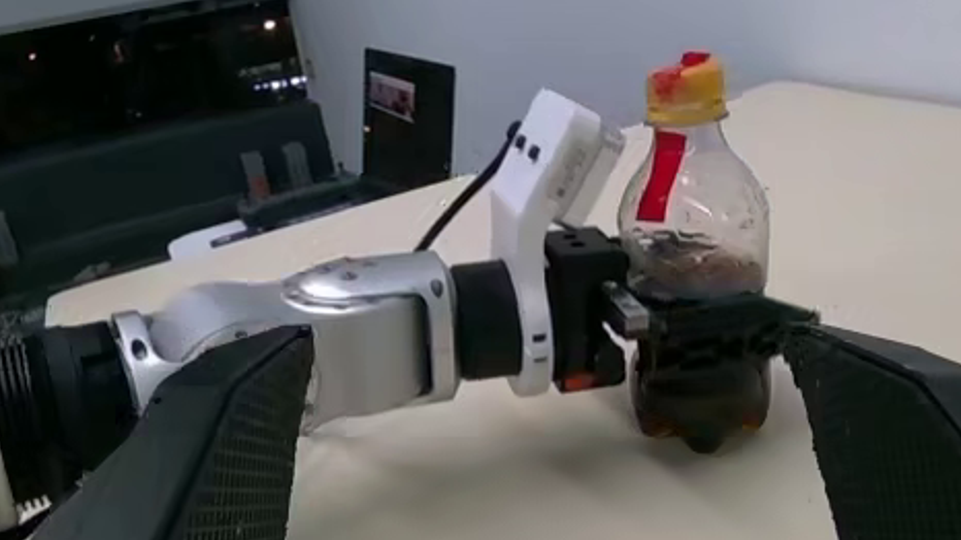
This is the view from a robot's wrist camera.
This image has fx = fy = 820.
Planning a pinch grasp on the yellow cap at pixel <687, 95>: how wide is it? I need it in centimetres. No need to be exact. about 3 cm
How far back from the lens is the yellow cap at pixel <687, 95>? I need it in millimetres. about 301 mm
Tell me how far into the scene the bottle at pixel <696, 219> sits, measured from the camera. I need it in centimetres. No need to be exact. about 31 cm
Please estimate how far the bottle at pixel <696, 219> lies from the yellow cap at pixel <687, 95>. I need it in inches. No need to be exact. about 2 in
